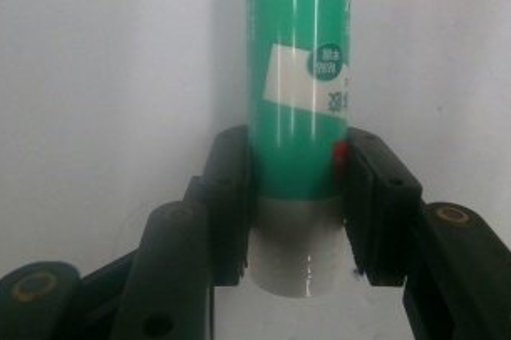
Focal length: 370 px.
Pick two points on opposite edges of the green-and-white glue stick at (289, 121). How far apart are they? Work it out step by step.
Physical size ≈ 2.2 cm
Endpoints: (250, 121), (345, 121)
Apparent size = 345 − 250 = 95 px
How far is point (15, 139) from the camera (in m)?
0.102
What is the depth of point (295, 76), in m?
0.077
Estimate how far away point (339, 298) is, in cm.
12.5
